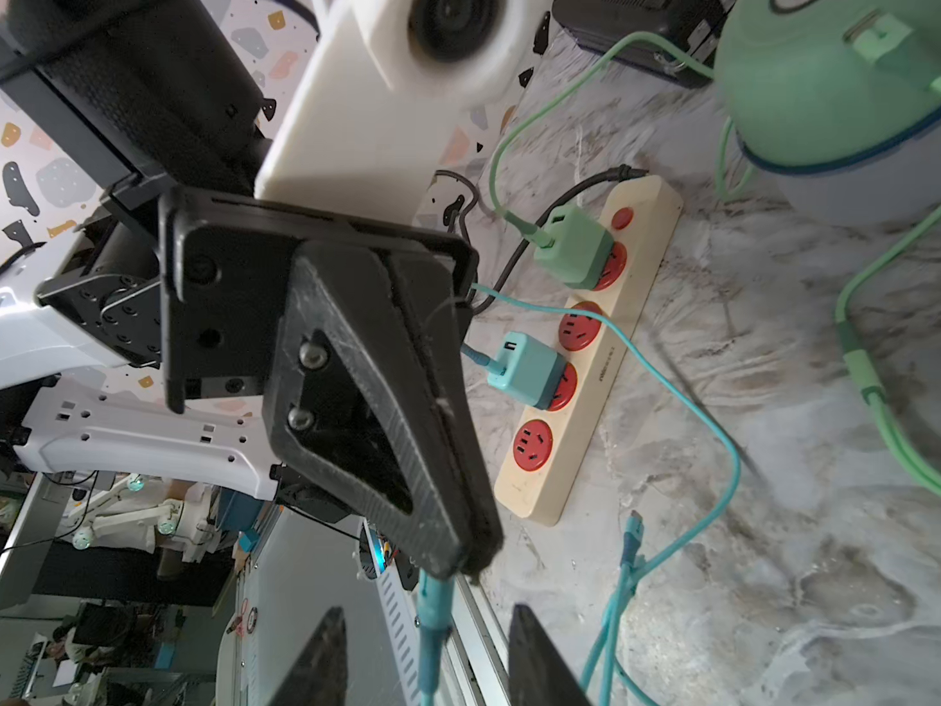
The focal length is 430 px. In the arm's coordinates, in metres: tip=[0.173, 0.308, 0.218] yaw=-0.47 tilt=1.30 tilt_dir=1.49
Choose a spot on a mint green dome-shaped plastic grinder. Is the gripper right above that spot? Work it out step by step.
Mint green dome-shaped plastic grinder: at (861, 86)
Where the gripper would land: (795, 681)
Offset right in the picture ≈ 0.126 m
Offset up in the picture ≈ 0.164 m
Picture right, in the arm's axes = (cos(yaw), sin(yaw)) = (cos(-0.47), sin(-0.47)) = (0.892, -0.453)
Picture up, in the arm's axes = (-sin(yaw), cos(yaw)) = (0.453, 0.892)
Move = offset right * picture right + offset up * picture up = 0.126 * (0.892, -0.453) + 0.164 * (0.453, 0.892) = (0.187, 0.089) m
Target = tip + move = (0.173, 0.308) + (0.187, 0.089) = (0.360, 0.397) m
Distance to move = sqrt(0.187^2 + 0.089^2) = 0.207 m
Lined up (within 0.02 m)? 0.207 >= 0.02, so no
